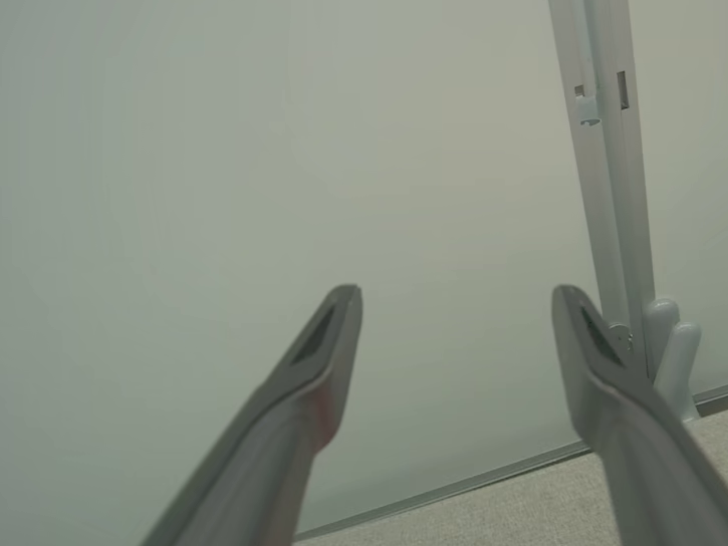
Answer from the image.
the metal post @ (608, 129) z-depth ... 441 mm
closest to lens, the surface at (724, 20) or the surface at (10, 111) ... the surface at (724, 20)
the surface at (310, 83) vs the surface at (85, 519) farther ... the surface at (85, 519)
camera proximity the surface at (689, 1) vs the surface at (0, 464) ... the surface at (689, 1)
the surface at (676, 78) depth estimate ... 418 mm
